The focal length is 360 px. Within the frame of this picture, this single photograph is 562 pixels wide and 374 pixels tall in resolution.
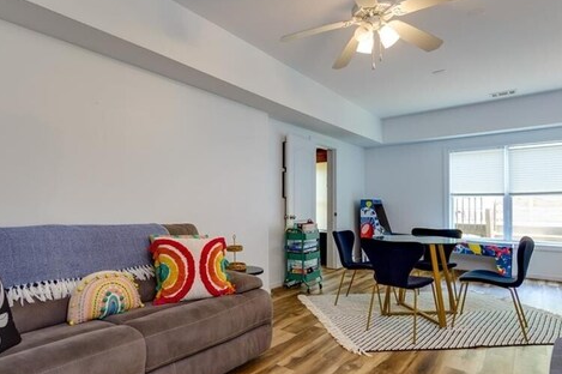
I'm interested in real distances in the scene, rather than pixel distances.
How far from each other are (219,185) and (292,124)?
6.01 ft

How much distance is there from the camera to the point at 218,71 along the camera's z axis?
10.7ft

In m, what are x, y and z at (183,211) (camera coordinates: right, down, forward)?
(-0.91, 0.23, 3.32)

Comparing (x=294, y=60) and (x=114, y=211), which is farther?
(x=294, y=60)

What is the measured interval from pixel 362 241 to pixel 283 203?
1.76 meters

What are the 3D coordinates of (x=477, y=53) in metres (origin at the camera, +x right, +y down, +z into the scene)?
(1.99, -1.36, 4.00)

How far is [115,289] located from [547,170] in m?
6.26

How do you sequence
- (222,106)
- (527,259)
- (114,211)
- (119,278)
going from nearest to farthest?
(119,278) → (114,211) → (527,259) → (222,106)

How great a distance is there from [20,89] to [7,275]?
3.97 ft

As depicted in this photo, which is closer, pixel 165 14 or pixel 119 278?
pixel 119 278

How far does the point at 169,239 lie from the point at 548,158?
586 cm

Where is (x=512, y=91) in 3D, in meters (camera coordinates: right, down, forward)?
(3.11, -1.29, 5.33)

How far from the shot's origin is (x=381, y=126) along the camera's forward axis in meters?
6.82

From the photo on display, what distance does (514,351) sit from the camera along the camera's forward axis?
2914 mm

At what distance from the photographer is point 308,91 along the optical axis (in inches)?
182

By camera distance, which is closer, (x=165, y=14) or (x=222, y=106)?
(x=165, y=14)

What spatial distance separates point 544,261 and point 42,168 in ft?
21.6

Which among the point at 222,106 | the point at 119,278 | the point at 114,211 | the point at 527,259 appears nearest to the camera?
the point at 119,278

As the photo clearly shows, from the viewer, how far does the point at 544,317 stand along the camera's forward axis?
150 inches

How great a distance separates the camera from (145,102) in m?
3.01

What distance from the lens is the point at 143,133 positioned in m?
2.98

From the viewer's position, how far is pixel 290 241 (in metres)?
4.76

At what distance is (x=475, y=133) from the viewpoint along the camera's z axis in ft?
19.7
